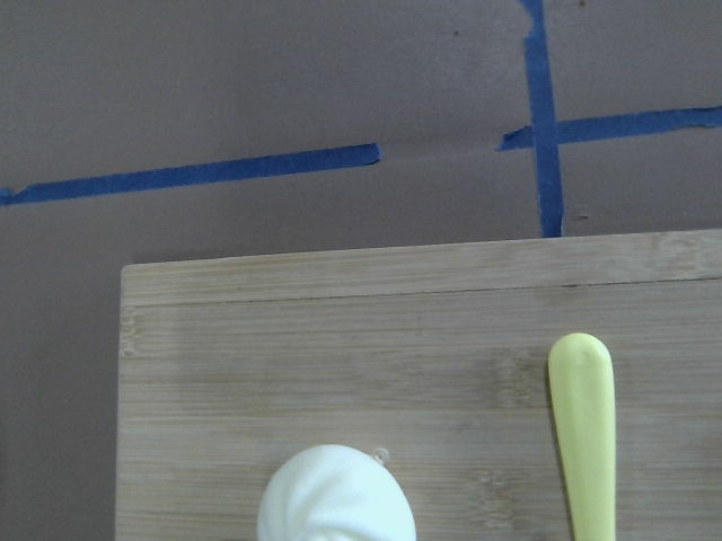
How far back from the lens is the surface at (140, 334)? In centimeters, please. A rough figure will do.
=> The camera is 23 cm from the surface at (140, 334).
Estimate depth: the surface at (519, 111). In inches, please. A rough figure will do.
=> Maybe 9 in.
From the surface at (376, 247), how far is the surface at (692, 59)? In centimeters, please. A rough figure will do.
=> Best guess: 15 cm.
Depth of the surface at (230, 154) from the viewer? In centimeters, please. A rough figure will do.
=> About 25 cm.
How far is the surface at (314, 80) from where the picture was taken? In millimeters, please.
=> Close to 244 mm.
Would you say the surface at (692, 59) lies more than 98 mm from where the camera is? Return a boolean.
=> true
